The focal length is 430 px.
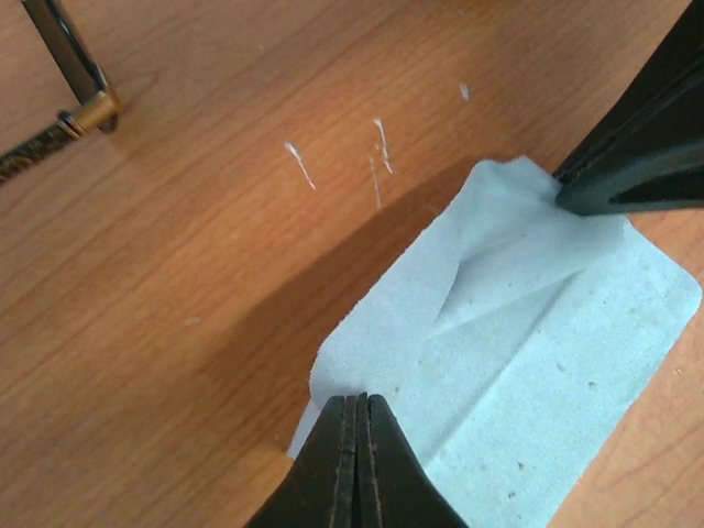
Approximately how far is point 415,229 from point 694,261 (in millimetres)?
103

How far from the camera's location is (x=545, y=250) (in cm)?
14.6

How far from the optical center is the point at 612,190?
12.4 cm

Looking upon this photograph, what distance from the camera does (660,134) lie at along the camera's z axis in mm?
100

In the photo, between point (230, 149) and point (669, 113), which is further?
point (230, 149)

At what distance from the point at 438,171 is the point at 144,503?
13.9cm

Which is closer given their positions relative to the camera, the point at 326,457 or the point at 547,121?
the point at 326,457

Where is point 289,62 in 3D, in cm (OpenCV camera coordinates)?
(-2.1, -7.3, 15.4)

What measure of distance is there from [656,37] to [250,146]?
16.7cm

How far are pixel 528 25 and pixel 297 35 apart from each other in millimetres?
90

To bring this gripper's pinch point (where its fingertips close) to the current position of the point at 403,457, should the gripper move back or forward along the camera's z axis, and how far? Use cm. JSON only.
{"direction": "back", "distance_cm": 3.0}

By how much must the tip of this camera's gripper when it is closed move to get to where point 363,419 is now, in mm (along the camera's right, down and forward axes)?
(2, -6, -14)

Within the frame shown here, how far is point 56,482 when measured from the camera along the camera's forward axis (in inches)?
4.79

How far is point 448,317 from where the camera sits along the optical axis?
139mm

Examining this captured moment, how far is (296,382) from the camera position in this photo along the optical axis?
0.13m

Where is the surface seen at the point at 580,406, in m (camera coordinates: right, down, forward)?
(0.076, 0.046, 0.139)

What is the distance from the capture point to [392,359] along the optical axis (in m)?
0.13

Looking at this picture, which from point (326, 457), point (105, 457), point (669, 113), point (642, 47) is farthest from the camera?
point (642, 47)

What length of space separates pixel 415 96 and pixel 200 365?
11.8cm

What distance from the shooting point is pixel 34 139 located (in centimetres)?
9.9

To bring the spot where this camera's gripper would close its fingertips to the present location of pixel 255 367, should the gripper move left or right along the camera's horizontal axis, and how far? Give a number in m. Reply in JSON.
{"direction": "left", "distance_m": 0.030}

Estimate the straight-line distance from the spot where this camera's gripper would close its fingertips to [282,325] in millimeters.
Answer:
49

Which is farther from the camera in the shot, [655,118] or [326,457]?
[655,118]

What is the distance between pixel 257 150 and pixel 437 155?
0.06 metres

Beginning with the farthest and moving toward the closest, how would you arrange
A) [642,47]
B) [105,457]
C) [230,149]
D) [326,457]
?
[642,47], [230,149], [105,457], [326,457]

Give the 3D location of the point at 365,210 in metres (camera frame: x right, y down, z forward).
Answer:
(0.006, -0.018, 0.146)

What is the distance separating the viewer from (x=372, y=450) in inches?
2.68
